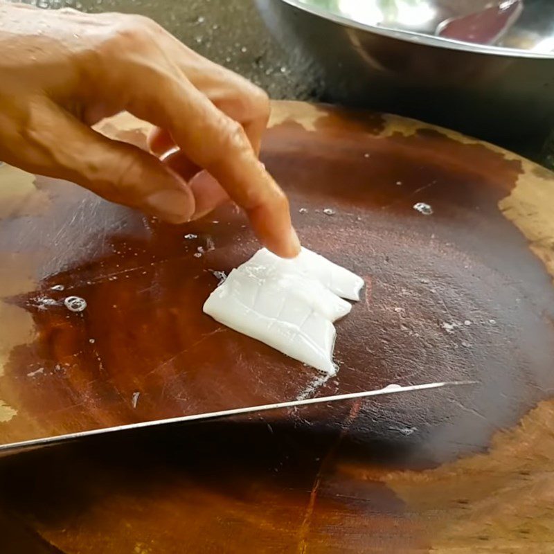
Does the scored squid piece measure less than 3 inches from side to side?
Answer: Yes.
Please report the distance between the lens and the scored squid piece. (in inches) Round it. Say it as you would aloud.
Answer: Seventeen inches.
